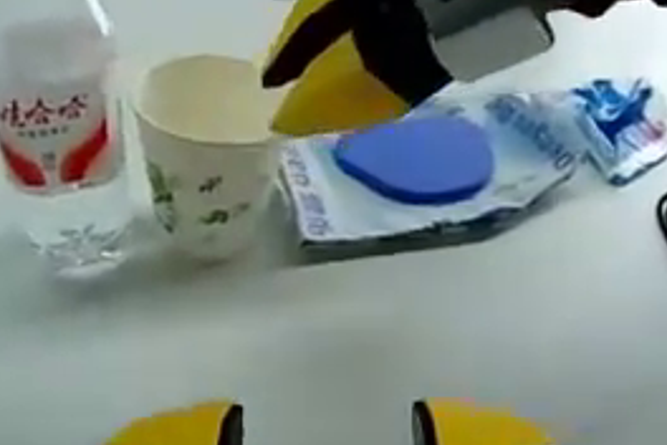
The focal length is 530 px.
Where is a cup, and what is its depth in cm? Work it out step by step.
Location: (203, 109)
Endpoints: (205, 56), (205, 259)
Span in pixels = 259 − 56 = 203 px
Physical span ≈ 9.5 cm
Distance from the camera = focal length × physical span / span in pixels = 530 × 9.5 / 203 = 24.8 cm
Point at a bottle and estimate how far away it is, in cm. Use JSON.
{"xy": [46, 49], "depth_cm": 15.5}
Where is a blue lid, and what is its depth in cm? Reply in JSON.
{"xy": [423, 160], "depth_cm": 32.1}
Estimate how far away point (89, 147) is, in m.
0.18
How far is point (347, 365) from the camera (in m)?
0.22
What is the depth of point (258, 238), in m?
0.27
